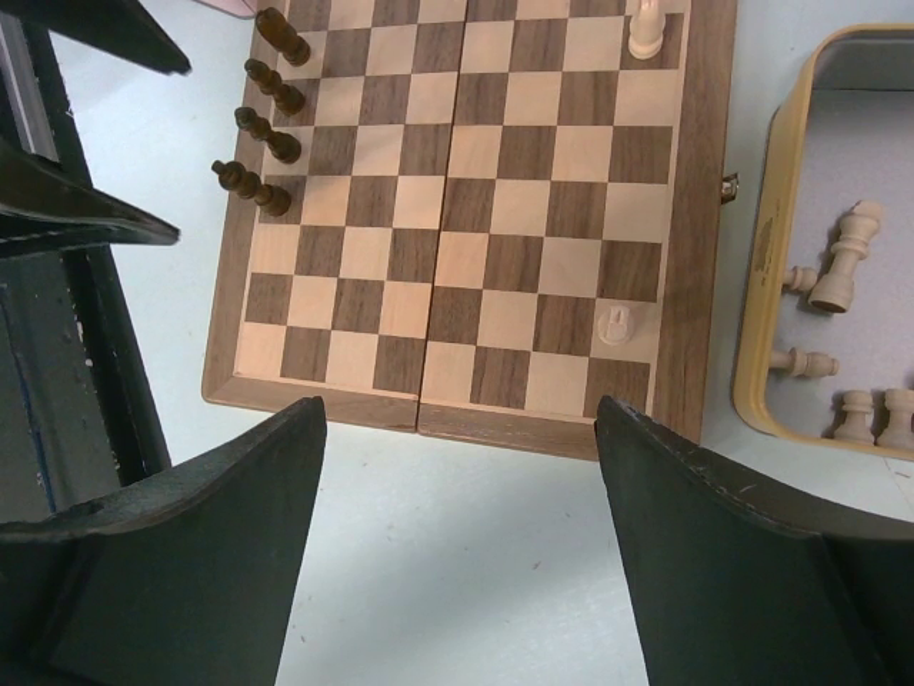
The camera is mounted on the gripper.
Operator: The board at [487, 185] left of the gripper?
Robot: Nope
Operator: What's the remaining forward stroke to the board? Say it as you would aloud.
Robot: Eighteen centimetres
